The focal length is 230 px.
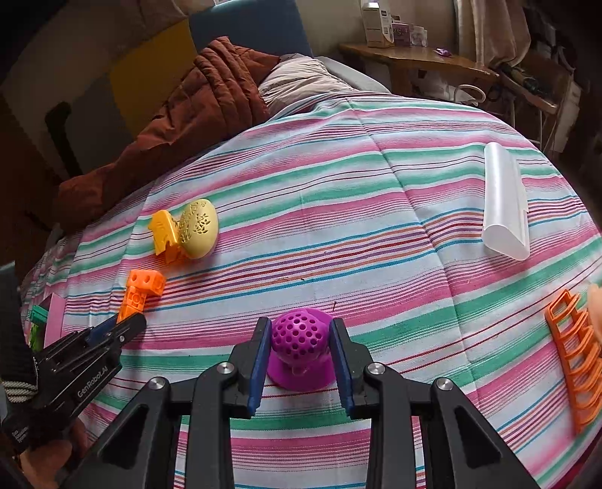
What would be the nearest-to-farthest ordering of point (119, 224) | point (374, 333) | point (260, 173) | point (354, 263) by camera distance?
1. point (374, 333)
2. point (354, 263)
3. point (260, 173)
4. point (119, 224)

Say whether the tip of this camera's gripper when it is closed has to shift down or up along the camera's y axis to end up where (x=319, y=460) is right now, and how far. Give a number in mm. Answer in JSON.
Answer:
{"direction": "down", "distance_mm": 85}

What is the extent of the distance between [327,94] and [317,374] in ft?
1.329

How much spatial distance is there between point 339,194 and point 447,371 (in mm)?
174

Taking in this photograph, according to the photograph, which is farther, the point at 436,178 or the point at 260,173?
the point at 260,173

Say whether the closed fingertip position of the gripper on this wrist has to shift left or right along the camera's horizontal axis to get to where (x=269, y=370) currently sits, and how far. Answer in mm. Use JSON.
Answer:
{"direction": "left", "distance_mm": 20}

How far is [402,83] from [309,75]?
1.265 feet

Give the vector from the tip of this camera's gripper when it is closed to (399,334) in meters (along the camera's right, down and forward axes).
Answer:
(0.064, 0.010, 0.006)

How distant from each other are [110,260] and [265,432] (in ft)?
0.955

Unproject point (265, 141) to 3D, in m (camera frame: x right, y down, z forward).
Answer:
(-0.047, -0.167, 0.284)

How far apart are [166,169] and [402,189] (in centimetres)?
34.2

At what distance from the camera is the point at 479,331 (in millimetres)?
120

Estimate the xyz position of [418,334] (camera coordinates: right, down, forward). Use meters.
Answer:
(0.077, 0.047, 0.132)

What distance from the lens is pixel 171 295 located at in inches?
7.62

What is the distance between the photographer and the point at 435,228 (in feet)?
0.552

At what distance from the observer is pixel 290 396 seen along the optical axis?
0.131m

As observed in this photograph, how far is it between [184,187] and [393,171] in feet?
0.850

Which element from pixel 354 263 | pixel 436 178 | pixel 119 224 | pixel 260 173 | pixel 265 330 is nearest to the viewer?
pixel 265 330

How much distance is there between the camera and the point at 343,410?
11.9cm

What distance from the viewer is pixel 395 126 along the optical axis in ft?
0.831

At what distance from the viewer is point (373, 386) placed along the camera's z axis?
0.236ft

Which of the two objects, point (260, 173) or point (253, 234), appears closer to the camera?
point (253, 234)

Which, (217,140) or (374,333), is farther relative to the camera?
(217,140)

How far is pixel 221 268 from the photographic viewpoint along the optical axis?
19.6cm

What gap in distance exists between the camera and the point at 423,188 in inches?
7.61

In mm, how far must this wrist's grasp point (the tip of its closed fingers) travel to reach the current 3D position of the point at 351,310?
42

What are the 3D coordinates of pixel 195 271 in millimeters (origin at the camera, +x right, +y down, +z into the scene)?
(-98, 8, 202)
